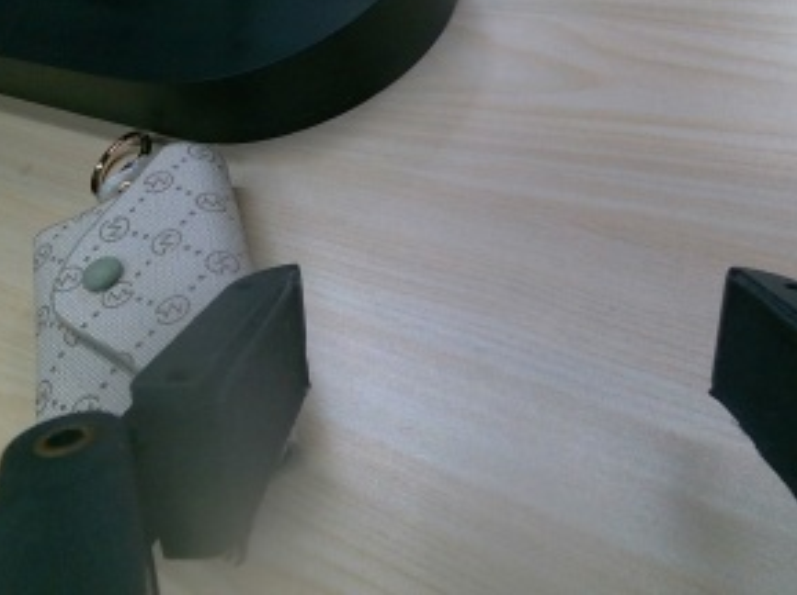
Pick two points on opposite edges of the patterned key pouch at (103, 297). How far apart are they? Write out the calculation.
Physical span: about 7.7 cm
Opposite edges: (38, 371), (224, 163)
Apparent span = sqrt((224 - 38)^2 + (371 - 163)^2) = 279 px
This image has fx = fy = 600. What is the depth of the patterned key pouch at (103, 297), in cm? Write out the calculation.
Depth = focal length * physical span / apparent span = 600 * 7.7 / 279 = 16.6 cm
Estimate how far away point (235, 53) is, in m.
0.244
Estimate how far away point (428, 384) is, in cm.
15.3
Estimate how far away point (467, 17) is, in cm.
22.8
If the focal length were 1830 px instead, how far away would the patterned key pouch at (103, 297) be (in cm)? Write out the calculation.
Depth = focal length * physical span / apparent span = 1830 * 7.7 / 279 = 50.5 cm
